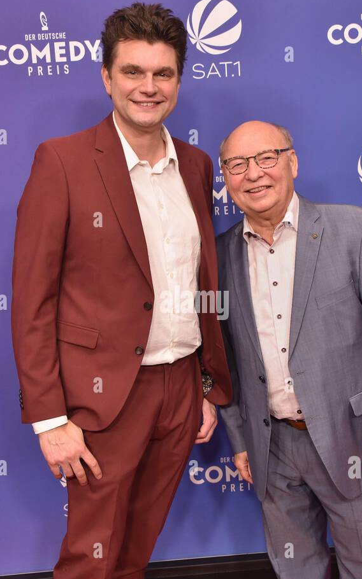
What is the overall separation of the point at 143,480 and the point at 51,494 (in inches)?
30.6

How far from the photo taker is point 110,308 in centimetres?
213

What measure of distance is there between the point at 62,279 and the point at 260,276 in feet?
2.12

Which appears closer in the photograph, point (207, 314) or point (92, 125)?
point (207, 314)

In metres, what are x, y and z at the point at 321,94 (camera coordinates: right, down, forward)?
(0.56, -0.78, 2.80)

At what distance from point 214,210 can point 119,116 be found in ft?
2.56

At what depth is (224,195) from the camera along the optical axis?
2861 millimetres

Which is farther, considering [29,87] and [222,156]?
[29,87]

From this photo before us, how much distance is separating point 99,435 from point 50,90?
4.57 feet

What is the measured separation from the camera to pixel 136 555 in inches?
94.5

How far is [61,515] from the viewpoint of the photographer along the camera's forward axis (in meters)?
2.97

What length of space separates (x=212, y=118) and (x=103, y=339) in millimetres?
1136

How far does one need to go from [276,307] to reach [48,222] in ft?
2.53

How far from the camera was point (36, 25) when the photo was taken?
271 centimetres

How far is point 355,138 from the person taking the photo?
2.83m

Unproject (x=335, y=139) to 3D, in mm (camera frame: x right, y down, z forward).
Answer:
(629, -612, 2830)

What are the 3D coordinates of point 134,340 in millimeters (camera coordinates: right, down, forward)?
(-143, 157, 2126)

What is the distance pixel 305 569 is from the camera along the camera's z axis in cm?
243

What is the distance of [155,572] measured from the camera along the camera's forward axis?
297 cm

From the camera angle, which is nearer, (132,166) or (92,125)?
(132,166)

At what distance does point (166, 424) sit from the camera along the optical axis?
227 cm
